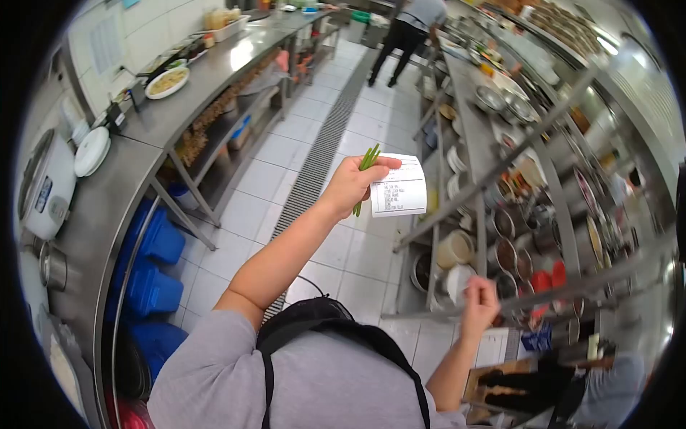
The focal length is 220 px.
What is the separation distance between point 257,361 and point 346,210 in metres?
0.215

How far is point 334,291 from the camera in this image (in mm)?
1349

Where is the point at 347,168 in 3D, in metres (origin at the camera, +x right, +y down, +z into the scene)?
(0.006, -0.061, 0.291)

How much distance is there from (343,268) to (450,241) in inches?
28.97

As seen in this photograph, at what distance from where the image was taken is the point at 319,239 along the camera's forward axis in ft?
1.010

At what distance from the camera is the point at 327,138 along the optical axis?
74.45 inches

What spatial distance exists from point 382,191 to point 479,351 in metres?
1.902

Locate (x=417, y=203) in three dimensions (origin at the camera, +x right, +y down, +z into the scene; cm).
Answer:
(10.5, -1.6, 30.4)

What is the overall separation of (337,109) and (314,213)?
2.086 meters

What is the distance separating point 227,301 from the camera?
10.84 inches

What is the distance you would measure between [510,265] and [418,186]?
541 mm

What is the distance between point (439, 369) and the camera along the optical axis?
0.322 meters

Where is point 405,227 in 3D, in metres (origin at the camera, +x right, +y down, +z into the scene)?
(0.466, 0.099, 1.613)

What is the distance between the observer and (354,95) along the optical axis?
225.2 centimetres

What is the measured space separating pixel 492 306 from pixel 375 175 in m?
0.278

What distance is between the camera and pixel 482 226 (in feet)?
2.159

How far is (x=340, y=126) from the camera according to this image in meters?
1.985

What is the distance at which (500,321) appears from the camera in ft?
2.598
